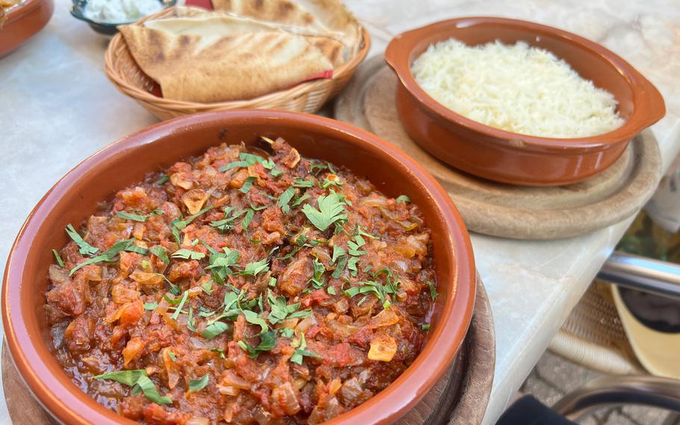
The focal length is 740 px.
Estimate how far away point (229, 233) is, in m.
0.413
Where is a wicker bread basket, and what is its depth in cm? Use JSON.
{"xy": [180, 108], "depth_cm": 49.4}
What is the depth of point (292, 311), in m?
0.377
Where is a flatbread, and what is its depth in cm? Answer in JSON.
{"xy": [223, 62], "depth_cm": 52.2}
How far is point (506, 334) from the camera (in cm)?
44.9
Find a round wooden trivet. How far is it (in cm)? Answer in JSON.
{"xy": [505, 197], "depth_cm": 50.4}
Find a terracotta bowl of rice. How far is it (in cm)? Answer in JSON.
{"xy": [528, 102], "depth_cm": 53.7}
